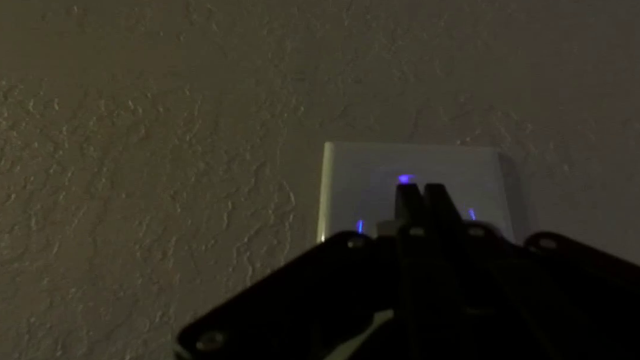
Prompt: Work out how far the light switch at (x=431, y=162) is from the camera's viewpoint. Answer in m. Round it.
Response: Roughly 0.19m.

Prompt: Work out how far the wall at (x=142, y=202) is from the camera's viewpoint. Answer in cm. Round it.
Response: 19cm from the camera.

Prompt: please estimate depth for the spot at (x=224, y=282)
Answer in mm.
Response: The camera is 171mm from the spot at (x=224, y=282).

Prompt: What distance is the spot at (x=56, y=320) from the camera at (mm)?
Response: About 167mm from the camera.

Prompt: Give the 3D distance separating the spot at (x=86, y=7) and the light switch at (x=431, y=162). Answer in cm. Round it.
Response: Approximately 22cm.

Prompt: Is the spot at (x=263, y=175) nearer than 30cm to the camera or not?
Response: Yes.

